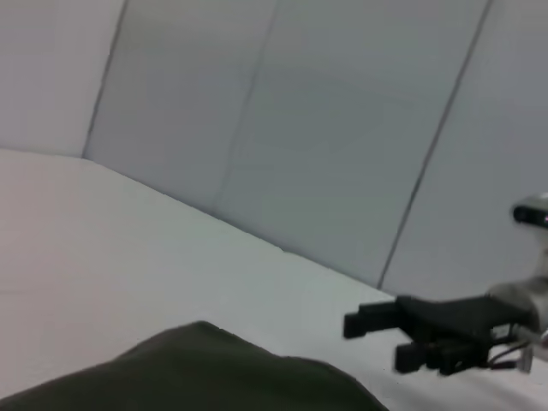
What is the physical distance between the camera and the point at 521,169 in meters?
0.804

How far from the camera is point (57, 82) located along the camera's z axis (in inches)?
43.34

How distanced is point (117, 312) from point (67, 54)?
30.33 inches

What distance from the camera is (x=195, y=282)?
0.657 meters

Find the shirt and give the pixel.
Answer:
(215, 377)

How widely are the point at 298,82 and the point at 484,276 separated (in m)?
0.469

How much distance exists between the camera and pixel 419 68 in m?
0.874

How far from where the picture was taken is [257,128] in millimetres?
1017

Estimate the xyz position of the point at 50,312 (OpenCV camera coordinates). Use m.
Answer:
(-0.196, 0.094, 0.475)

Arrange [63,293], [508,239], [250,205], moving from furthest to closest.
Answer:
1. [250,205]
2. [508,239]
3. [63,293]

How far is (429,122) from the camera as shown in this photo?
0.866 m

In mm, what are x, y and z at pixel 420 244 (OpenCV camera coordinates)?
(254, 59, 872)

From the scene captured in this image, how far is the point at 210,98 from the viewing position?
106.8 centimetres

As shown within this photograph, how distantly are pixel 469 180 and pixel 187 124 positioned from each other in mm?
569

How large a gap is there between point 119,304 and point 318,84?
0.588 m

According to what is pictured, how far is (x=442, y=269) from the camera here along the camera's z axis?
0.856 meters

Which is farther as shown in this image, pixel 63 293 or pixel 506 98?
pixel 506 98

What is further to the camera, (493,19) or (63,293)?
(493,19)
